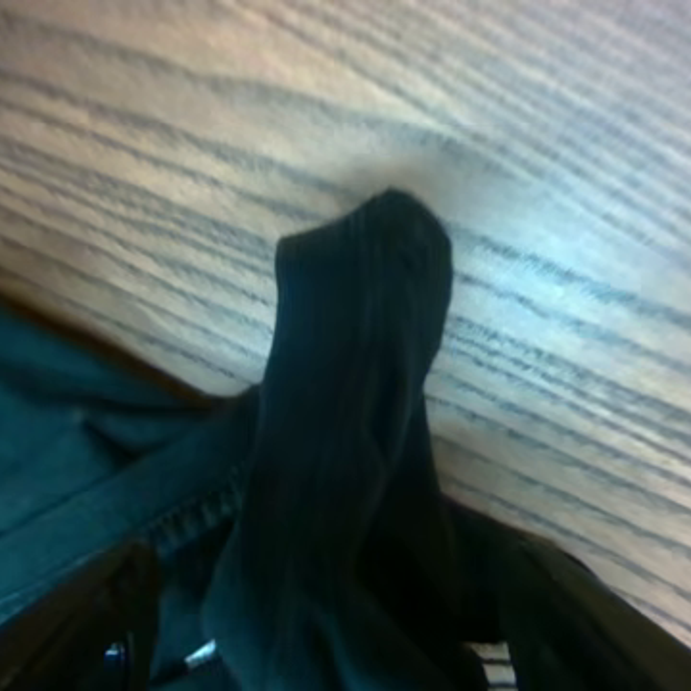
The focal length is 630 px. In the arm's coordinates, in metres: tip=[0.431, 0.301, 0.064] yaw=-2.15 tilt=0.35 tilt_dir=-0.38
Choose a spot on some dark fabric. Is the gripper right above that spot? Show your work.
Dark fabric: pixel (340, 576)
Spot straight below the gripper: (344, 476)
Gap right in the picture ≈ 0.000 m
Gap up in the picture ≈ -0.023 m
Picture right, in the arm's axes = (cos(yaw), sin(yaw)) = (cos(-2.15), sin(-2.15)) = (-0.547, -0.837)
Picture up, in the arm's axes = (-sin(yaw), cos(yaw)) = (0.837, -0.547)
Move = gap right × picture right + gap up × picture up = 0.000 × (-0.547, -0.837) + (-0.023) × (0.837, -0.547) = (-0.019, 0.013) m
Goal = tip + move = (0.431, 0.301) + (-0.019, 0.013) = (0.412, 0.314) m
Length of the move = √((-0.019)² + 0.013²) = 0.023 m
Lined up (within 0.02 m)? 0.023 ≥ 0.02, so no
